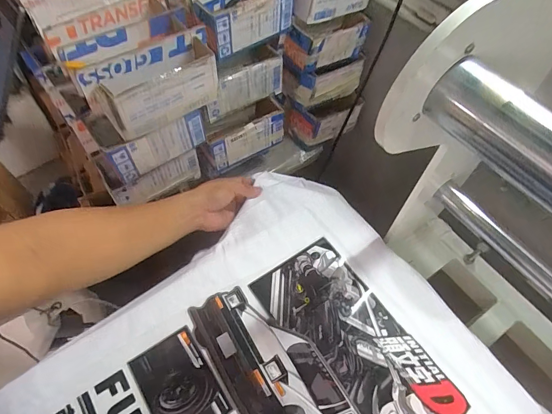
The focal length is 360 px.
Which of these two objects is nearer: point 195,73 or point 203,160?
point 195,73

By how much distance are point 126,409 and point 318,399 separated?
0.757ft

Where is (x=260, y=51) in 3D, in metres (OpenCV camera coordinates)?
(-0.028, -0.274, 0.643)

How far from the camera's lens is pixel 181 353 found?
45.1 cm

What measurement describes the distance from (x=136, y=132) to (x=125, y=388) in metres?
0.334

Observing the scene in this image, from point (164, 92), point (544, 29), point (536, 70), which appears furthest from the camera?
point (164, 92)

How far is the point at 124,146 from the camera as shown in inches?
19.73

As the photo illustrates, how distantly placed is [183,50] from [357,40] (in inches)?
14.68

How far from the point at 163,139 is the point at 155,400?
0.358 m

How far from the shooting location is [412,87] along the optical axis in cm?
25.1

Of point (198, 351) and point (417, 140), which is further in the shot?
point (198, 351)

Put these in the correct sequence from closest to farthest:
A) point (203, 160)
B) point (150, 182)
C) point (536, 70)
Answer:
point (536, 70) → point (150, 182) → point (203, 160)

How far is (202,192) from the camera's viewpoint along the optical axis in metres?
0.559

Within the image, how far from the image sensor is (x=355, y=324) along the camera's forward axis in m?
0.477

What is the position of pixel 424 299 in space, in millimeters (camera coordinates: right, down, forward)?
(214, 135, 513)

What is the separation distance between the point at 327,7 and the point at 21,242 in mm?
597

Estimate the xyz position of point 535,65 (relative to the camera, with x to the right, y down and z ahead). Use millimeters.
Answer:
(275, -149, 393)

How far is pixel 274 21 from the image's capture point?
607 millimetres

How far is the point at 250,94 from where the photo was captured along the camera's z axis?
0.647m

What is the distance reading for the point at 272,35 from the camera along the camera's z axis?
63.4 centimetres

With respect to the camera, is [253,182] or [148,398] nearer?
[148,398]

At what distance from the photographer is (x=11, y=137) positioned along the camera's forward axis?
0.721 metres

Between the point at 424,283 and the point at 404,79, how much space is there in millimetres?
375
